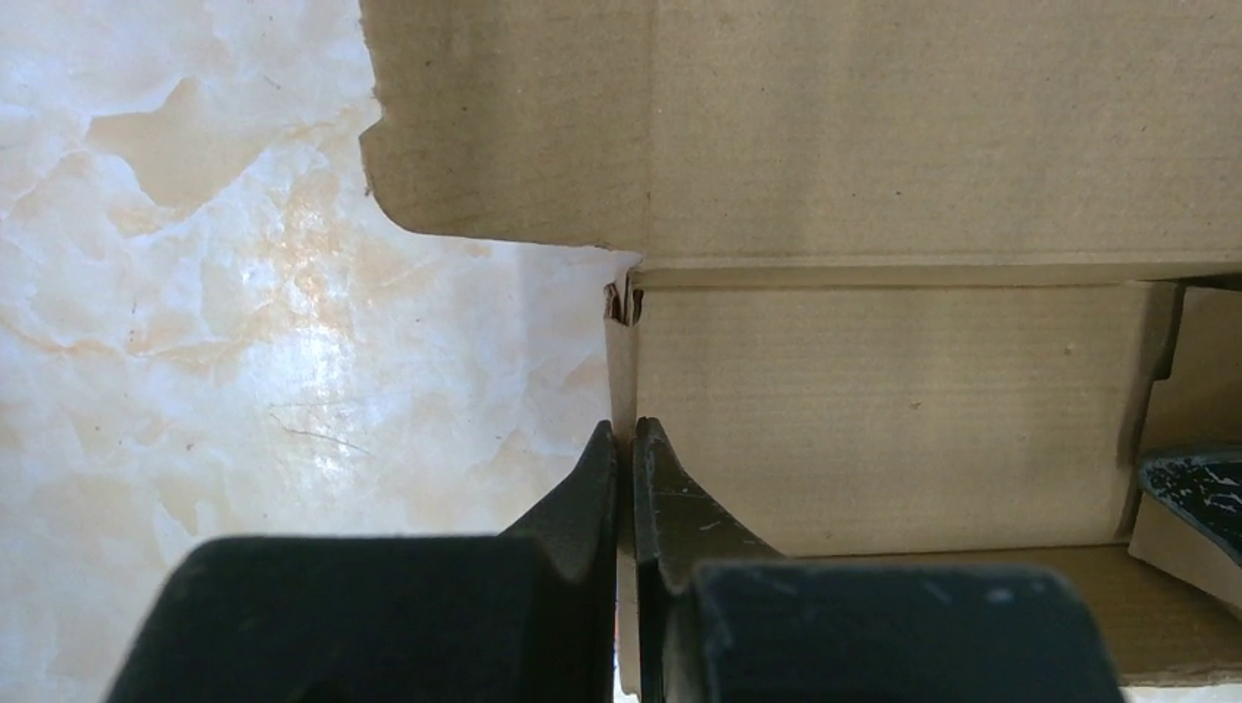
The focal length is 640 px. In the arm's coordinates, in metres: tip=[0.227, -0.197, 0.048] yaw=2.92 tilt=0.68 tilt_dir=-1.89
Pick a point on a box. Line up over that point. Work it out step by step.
Box: at (916, 189)
Where the gripper would land: (622, 397)
Offset right in the picture ≈ 0.052 m
Offset up in the picture ≈ 0.055 m
Picture right, in the arm's axes = (cos(yaw), sin(yaw)) = (cos(2.92), sin(2.92)) = (-0.976, 0.220)
Picture up, in the arm's axes = (-sin(yaw), cos(yaw)) = (-0.220, -0.976)
Move = offset right · picture right + offset up · picture up = 0.052 · (-0.976, 0.220) + 0.055 · (-0.220, -0.976) = (-0.063, -0.042) m
New position = tip + move = (0.227, -0.197) + (-0.063, -0.042) = (0.164, -0.239) m
Distance to move = √((-0.063)² + (-0.042)²) = 0.076 m
Lined up already (within 0.02 m)? 0.076 ≥ 0.02, so no
